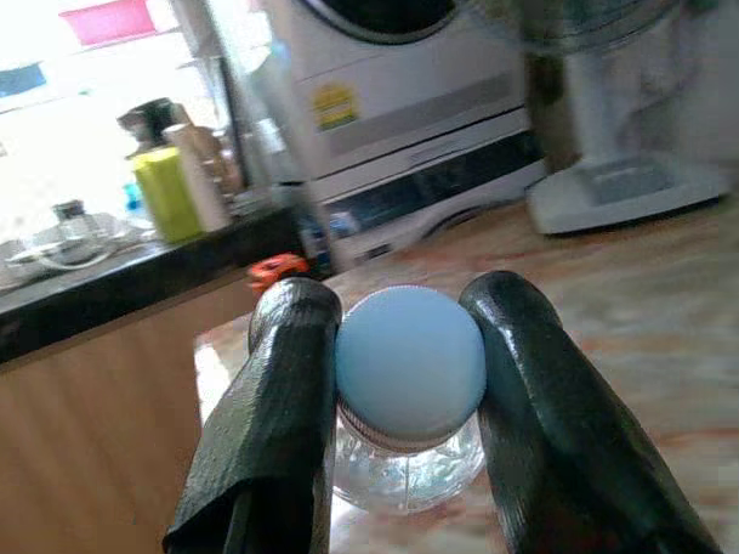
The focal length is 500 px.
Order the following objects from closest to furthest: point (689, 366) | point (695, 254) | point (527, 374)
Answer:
point (527, 374)
point (689, 366)
point (695, 254)

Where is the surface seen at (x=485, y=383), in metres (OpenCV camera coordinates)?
(0.020, 0.018, 0.084)

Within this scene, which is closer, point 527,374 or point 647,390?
point 527,374

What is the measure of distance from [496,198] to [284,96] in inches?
19.87

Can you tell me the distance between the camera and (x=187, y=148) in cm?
104.8

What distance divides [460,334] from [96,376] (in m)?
1.13

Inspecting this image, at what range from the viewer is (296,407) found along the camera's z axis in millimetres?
63

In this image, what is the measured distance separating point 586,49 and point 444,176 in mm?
465

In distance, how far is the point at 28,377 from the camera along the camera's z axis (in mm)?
986

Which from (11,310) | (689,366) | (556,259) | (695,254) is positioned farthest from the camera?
(11,310)

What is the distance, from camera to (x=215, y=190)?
1.08 metres

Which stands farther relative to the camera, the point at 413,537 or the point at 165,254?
the point at 165,254

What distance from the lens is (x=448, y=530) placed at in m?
0.28

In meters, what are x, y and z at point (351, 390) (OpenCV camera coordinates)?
(-0.003, 0.019, 0.082)

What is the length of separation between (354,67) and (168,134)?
423mm

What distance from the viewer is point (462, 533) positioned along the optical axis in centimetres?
27.5

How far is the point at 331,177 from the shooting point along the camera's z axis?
1.03 meters

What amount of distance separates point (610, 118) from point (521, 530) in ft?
2.61

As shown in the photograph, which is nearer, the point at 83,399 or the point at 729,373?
the point at 729,373

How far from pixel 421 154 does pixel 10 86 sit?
1126 millimetres

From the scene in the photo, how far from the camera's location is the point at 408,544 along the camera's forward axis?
279 mm

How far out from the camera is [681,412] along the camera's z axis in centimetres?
30.7

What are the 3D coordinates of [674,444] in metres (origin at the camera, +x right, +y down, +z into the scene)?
(0.180, 0.099, 0.286)
